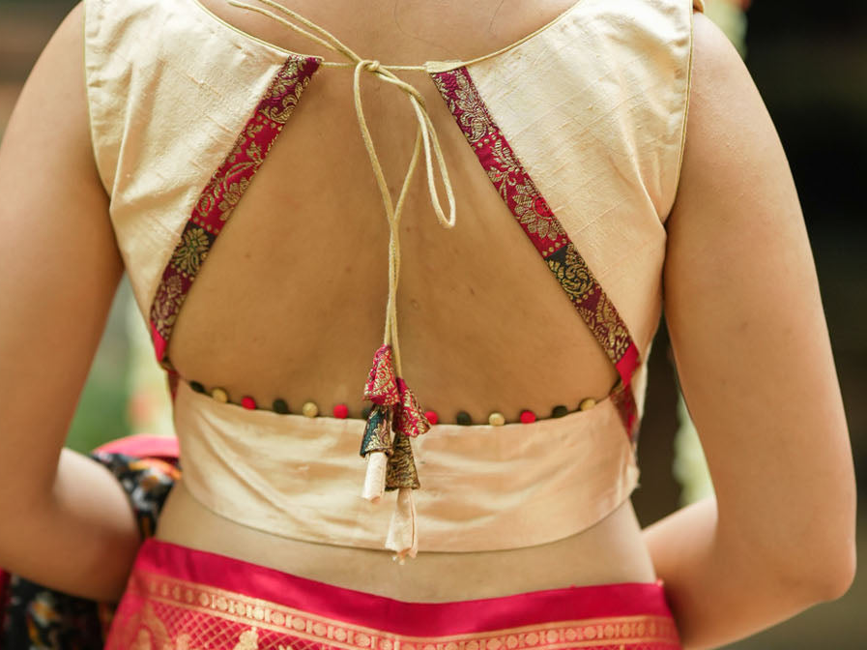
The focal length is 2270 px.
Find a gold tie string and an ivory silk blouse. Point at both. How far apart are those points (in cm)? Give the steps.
Gold tie string: at (369, 142), depth: about 125.1 cm
Ivory silk blouse: at (541, 163), depth: about 127.6 cm
Gap across the image: about 9.8 cm
Depth gap = 127.6 - 125.1 = 2.5 cm
Distance = sqrt(gap across the image^2 + depth gap^2) = sqrt(9.8^2 + 2.5^2) = 10.1 cm
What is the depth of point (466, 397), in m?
1.317
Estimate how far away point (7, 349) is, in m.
1.342
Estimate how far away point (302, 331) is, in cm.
130.5
